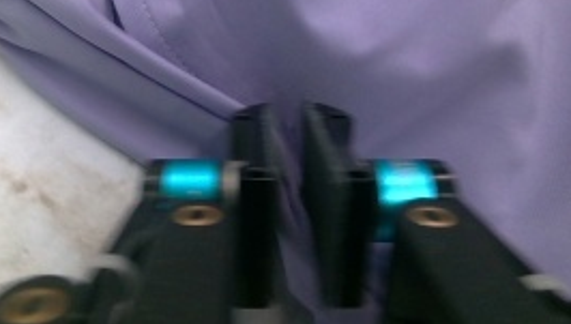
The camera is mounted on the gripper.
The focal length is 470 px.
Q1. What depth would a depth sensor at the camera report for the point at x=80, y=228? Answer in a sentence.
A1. The point at x=80, y=228 appears at a camera distance of 10 cm.

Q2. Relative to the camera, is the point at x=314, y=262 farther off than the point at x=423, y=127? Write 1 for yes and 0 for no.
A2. 0

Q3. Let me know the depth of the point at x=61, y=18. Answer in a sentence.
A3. By my estimate, the point at x=61, y=18 is 9 cm from the camera.

